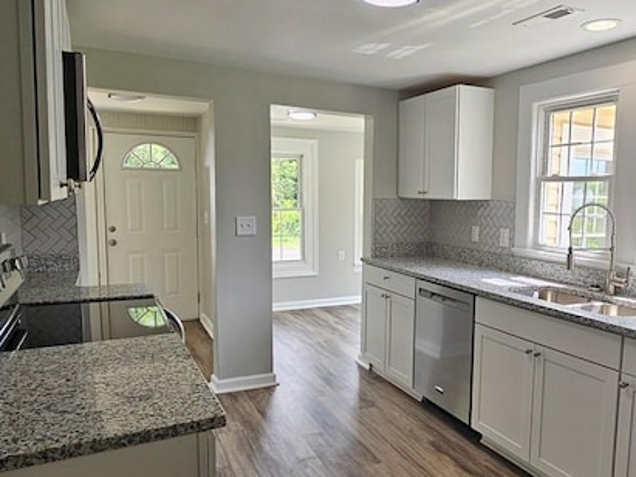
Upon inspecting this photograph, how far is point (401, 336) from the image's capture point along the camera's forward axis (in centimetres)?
373

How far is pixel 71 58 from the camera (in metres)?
1.56

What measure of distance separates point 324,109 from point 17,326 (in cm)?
255

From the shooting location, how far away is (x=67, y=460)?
1112 millimetres

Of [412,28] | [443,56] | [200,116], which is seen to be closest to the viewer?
[412,28]

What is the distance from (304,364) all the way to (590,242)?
2.43 meters

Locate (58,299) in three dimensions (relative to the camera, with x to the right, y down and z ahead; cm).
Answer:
(-114, 28, 256)

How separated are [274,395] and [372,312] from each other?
958 mm

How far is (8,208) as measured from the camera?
2819 mm

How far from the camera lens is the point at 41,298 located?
8.53 ft

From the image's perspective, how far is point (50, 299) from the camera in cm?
256

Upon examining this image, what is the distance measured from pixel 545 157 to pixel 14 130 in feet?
10.0

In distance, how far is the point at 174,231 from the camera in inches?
231

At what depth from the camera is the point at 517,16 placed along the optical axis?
7.97 ft

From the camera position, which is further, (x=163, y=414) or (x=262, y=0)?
(x=262, y=0)

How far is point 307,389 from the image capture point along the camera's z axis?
390cm

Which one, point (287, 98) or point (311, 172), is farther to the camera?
point (311, 172)

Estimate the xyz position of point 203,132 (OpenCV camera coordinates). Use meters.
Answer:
(-1.09, -1.02, 5.51)

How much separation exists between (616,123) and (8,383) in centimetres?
289

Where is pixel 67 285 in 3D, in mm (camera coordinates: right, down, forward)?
(-1290, 252, 2998)

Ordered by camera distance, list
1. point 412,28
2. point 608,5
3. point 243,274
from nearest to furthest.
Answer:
point 608,5
point 412,28
point 243,274

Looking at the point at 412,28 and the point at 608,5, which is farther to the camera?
the point at 412,28

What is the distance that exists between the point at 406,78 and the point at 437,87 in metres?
0.41
